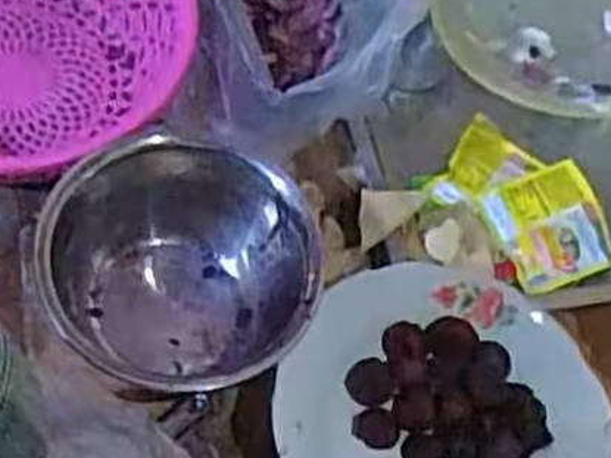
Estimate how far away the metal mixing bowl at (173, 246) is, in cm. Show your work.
Opposite edges: (24, 263), (323, 263)
Physical size ≈ 19.6 cm
Apparent size = 323 - 24 = 299 px
Focal length ≈ 1020 px
Distance from the camera = focal length * physical size / apparent size = 1020 * 19.6 / 299 = 66.9 cm
